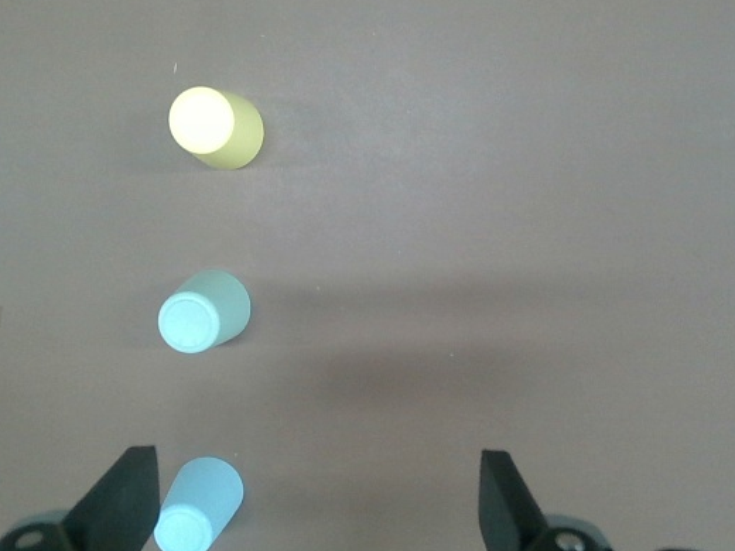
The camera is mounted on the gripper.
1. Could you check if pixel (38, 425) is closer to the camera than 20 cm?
no
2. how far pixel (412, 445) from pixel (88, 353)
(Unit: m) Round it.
0.36 m
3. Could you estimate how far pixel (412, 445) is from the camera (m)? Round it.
0.59 m
